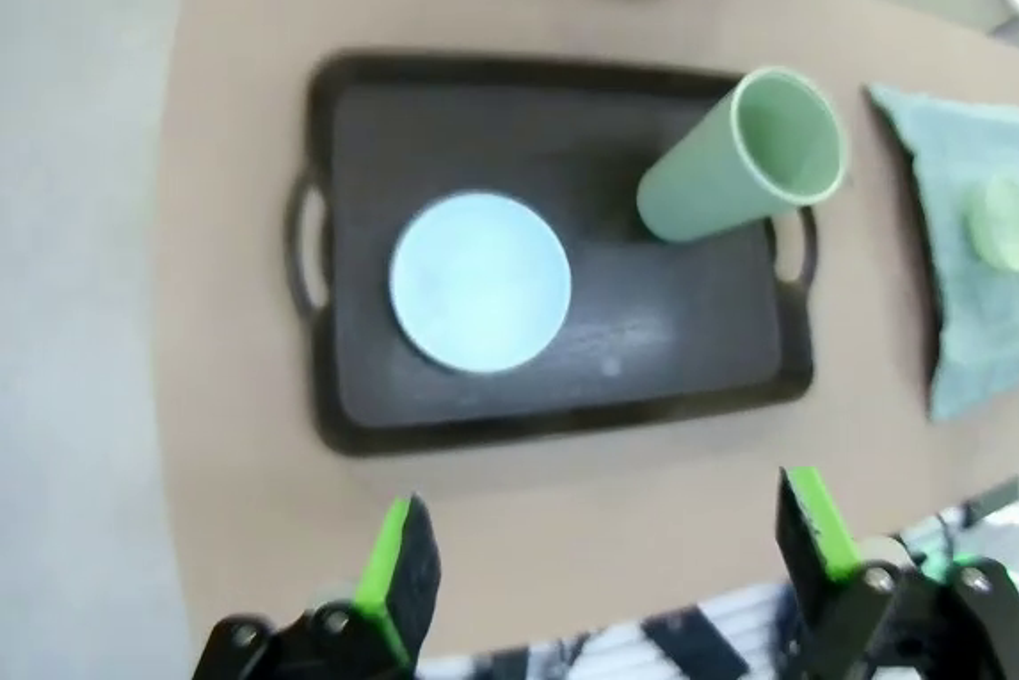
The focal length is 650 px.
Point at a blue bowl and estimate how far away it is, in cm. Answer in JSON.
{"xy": [482, 282], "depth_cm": 41.9}
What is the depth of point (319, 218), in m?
0.431
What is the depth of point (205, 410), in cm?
37.4
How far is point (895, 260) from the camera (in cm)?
66.2
